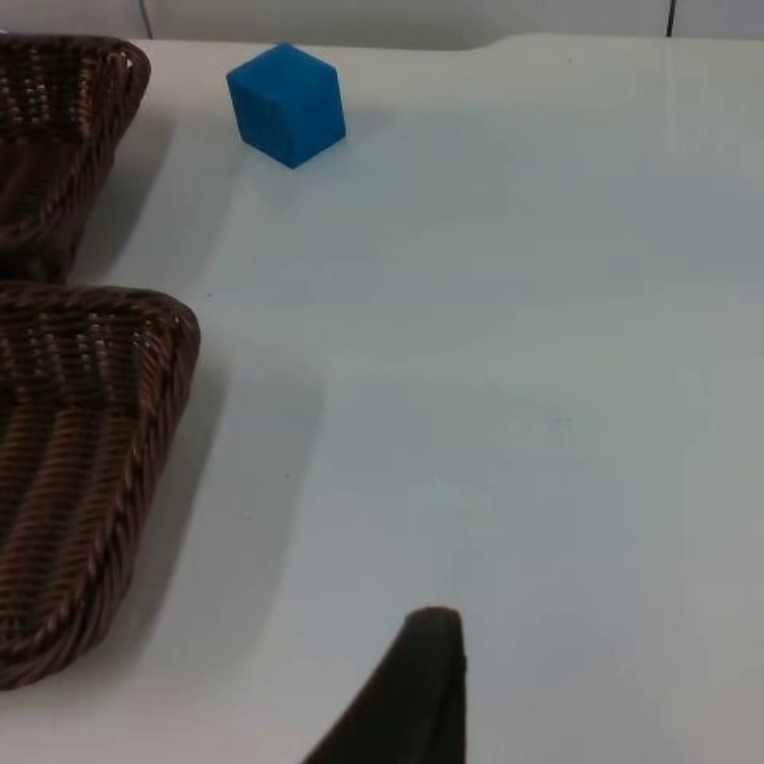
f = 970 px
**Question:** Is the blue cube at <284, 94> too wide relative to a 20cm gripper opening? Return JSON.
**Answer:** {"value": false}

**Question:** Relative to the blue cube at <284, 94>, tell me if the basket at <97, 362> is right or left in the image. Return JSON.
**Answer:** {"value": "left"}

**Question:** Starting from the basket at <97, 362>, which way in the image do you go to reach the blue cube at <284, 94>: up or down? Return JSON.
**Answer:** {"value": "up"}

